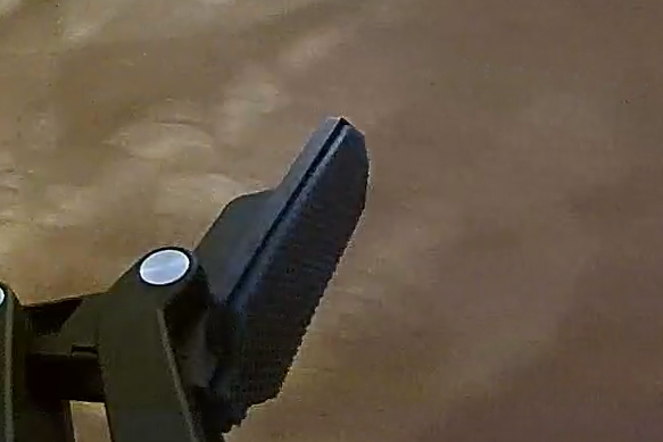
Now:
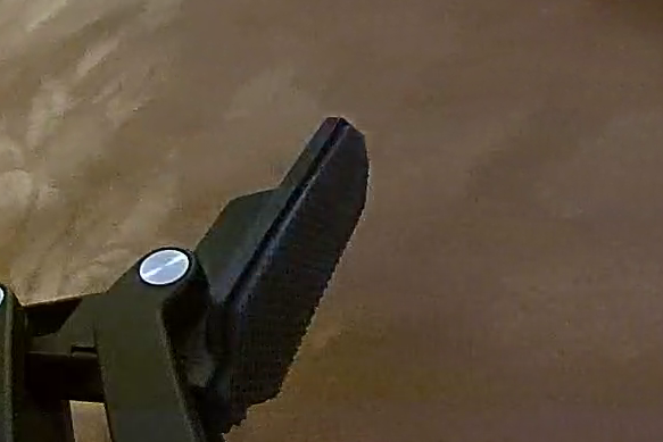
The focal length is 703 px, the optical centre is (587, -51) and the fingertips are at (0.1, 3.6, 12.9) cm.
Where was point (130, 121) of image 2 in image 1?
[374, 130]
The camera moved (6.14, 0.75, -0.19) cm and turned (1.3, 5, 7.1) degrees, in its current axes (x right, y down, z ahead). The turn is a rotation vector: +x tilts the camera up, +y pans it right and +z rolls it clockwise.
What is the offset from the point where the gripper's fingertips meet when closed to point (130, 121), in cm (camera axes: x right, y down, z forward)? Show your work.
Same point in image 1: (374, 130)
Lens distortion: too large to triangulate
Depth ≈ 14.9 cm
Right of the camera ≈ -11.8 cm
Down from the camera ≈ 4.4 cm
From the fingertips = (right, down, depth) − fingertips = (-11.8, 4.4, 14.9) − (0.1, 3.6, 12.9) = (-11.9, 0.8, 2.0) cm
If I closed now, would that point be between the fingertips? no
